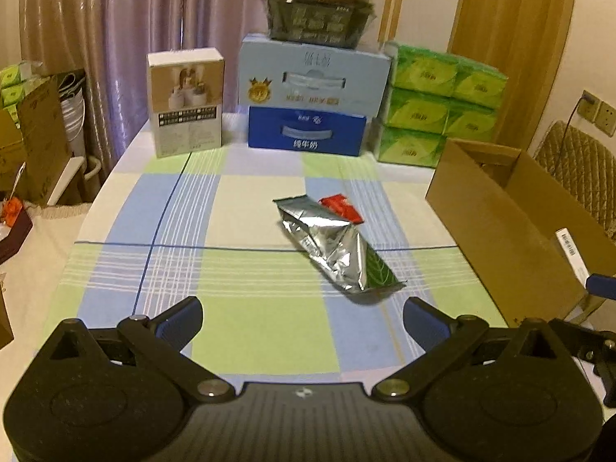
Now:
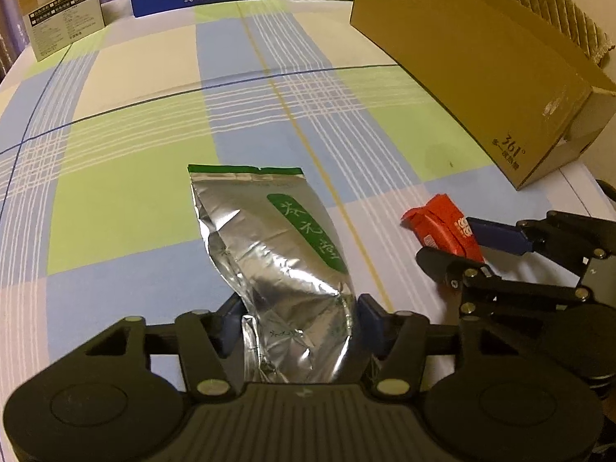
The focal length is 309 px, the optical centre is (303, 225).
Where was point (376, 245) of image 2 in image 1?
hidden
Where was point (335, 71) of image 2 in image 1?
[411, 251]
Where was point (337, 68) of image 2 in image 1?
[413, 248]
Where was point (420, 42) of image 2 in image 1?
[477, 233]
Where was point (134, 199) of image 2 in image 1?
[265, 334]
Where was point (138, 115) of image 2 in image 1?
[264, 263]
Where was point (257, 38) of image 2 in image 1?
[354, 207]
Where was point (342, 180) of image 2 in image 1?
[406, 347]
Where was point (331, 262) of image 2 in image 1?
hidden
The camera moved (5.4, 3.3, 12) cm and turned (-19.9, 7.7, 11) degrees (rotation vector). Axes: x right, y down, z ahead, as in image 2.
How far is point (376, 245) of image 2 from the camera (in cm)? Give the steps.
In image 1: hidden, so can't triangulate
Depth by eye ≈ 19.9 cm
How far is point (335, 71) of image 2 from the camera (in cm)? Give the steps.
In image 1: (411, 251)
Lens distortion: too large to triangulate
Depth by eye ≈ 30.9 cm
